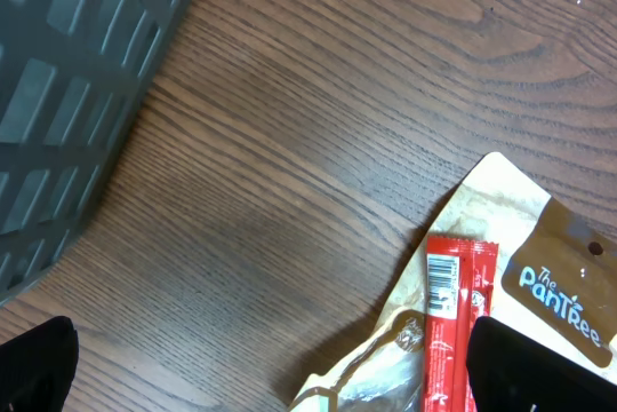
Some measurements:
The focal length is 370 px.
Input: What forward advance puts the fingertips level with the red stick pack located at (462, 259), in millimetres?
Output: 91
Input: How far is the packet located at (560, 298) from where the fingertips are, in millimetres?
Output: 188
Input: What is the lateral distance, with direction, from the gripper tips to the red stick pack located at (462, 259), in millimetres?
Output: 103 to the right
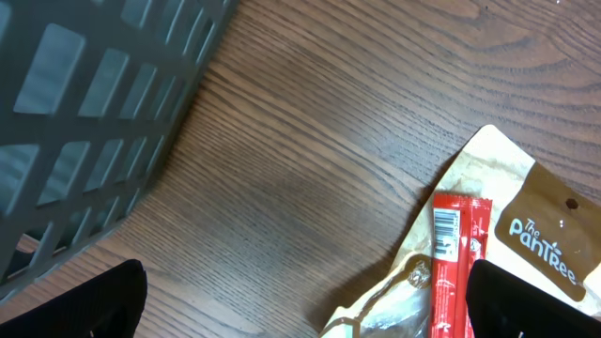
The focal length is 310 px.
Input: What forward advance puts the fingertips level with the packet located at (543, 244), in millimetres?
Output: 85
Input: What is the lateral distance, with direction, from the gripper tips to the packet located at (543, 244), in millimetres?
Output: 158 to the right
